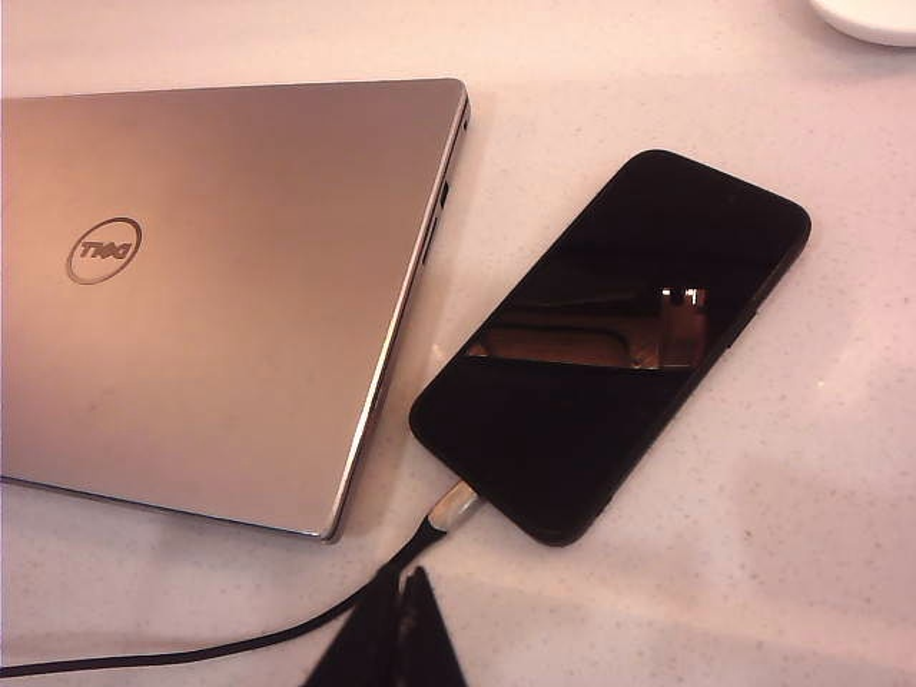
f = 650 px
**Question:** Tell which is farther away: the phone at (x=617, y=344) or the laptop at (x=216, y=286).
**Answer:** the laptop

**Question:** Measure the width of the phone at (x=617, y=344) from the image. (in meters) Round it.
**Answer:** 0.08 meters

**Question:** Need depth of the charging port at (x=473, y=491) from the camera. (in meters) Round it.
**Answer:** 0.23 meters

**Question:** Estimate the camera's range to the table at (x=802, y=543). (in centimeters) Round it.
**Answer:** 21 centimeters

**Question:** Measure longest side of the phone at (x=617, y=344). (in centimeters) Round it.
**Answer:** 16 centimeters

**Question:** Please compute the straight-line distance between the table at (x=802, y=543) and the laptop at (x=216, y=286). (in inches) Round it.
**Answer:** 10 inches

